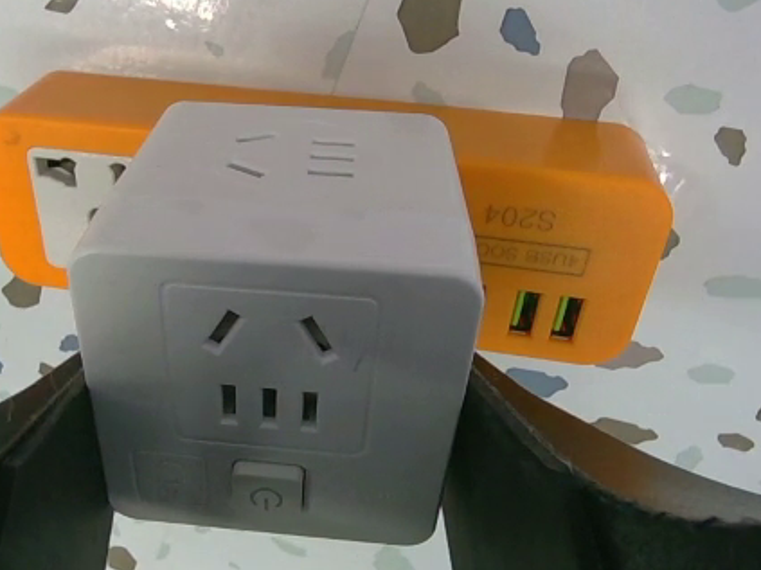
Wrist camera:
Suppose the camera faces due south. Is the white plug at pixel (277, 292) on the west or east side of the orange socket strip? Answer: East.
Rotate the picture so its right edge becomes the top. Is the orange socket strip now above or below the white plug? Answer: Above.
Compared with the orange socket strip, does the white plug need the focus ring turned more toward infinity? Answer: No.
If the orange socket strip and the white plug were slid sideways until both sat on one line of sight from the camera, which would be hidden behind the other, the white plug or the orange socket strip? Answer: The orange socket strip.
